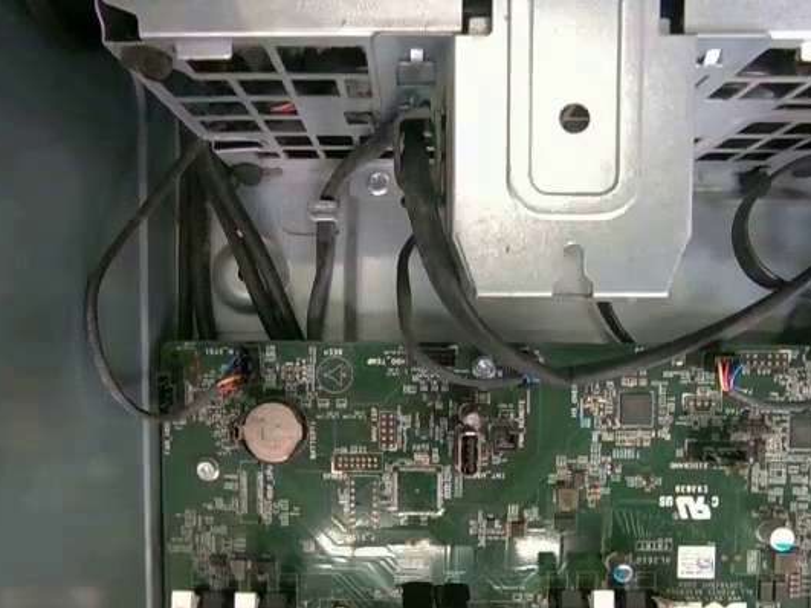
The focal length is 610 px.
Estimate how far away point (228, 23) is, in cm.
12.3
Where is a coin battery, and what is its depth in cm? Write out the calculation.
Pixel: (278, 433)
Opposite edges: (251, 453), (296, 407)
Apparent span = √((296 - 251)² + (453 - 407)²) = 64 px
Physical span ≈ 2.1 cm
Depth = focal length × physical span / apparent span = 610 × 2.1 / 64 = 20.0 cm
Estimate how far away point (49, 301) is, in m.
0.148
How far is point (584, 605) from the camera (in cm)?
20.0
